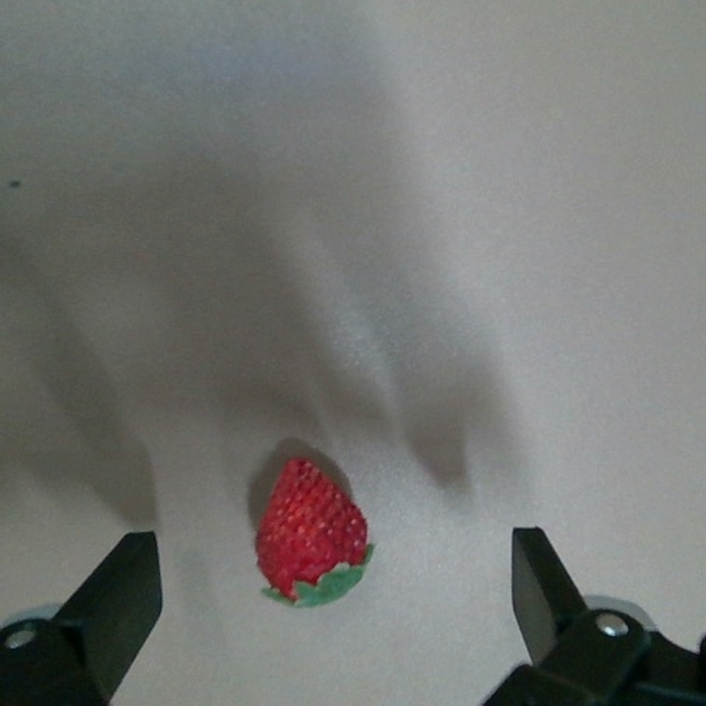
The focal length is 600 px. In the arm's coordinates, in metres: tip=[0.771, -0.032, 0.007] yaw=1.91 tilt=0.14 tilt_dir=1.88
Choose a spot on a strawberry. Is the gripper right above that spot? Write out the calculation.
Strawberry: pixel (313, 549)
Going straight down, the gripper lands at: (337, 554)
Offset right in the image: about -0.007 m
Offset up in the image: about 0.010 m
Image right, in the arm's axes = (cos(yaw), sin(yaw)) = (cos(1.91), sin(1.91)) = (-0.333, 0.943)
Image up, in the arm's axes = (-sin(yaw), cos(yaw)) = (-0.943, -0.333)
Move = offset right * image right + offset up * image up = -0.007 * (-0.333, 0.943) + 0.010 * (-0.943, -0.333) = (-0.007, -0.010) m
New position = tip + move = (0.771, -0.032) + (-0.007, -0.010) = (0.764, -0.042) m
Distance to move = sqrt((-0.007)^2 + (-0.010)^2) = 0.012 m
Lined up (within 0.02 m)? 0.012 < 0.02, so yes
